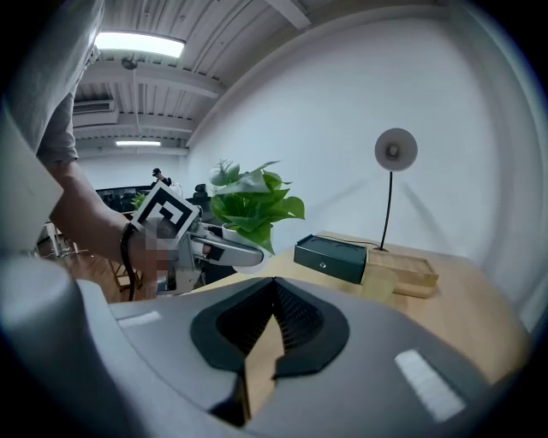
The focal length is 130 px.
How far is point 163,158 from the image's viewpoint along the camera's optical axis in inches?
128.21

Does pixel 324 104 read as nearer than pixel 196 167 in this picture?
Yes

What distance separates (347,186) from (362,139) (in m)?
0.312

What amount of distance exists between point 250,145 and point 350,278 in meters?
1.471

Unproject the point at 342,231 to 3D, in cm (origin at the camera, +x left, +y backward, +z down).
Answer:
(-45.9, -80.6, 10.0)

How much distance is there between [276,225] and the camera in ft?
3.941

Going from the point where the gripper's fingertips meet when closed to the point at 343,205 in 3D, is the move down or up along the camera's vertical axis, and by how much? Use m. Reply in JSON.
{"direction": "up", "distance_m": 0.124}

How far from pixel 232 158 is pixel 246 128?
1.419 ft

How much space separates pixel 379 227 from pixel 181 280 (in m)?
0.909

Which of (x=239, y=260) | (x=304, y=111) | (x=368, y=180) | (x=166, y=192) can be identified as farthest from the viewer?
(x=304, y=111)

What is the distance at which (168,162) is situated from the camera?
3382 mm

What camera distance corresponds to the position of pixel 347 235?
30.69 inches

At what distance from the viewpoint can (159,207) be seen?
0.127 meters

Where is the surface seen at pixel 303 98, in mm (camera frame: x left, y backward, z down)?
(-238, -828, -966)

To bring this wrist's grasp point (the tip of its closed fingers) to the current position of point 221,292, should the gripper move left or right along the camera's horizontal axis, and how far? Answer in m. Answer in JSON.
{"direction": "left", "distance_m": 0.029}

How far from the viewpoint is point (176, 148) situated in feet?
10.567

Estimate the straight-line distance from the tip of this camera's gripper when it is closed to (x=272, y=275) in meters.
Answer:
0.323

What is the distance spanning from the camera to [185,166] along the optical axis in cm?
347.4

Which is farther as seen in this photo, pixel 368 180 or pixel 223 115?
pixel 223 115

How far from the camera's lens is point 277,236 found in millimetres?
1208

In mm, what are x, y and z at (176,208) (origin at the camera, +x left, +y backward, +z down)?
(122, -139, -10)

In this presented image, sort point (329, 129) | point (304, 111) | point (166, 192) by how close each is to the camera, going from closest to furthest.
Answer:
1. point (166, 192)
2. point (329, 129)
3. point (304, 111)

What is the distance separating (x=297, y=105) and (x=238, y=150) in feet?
2.921

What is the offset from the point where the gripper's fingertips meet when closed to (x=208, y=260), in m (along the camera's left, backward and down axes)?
(0.089, -0.064, 0.011)

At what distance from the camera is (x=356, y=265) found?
0.332 meters

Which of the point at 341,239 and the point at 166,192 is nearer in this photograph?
the point at 166,192

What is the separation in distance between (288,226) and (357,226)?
54.7cm
